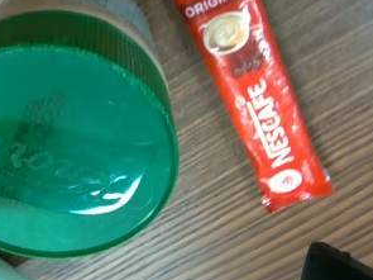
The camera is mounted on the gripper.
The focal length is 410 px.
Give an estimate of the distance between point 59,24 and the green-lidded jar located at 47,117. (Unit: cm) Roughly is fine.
about 2 cm
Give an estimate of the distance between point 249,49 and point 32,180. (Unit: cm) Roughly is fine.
about 11 cm
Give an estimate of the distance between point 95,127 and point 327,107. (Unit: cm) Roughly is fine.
about 14 cm
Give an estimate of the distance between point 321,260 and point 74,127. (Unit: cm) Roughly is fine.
about 6 cm
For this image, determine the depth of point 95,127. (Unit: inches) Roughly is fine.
about 4 in
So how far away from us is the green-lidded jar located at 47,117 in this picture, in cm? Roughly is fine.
about 9 cm
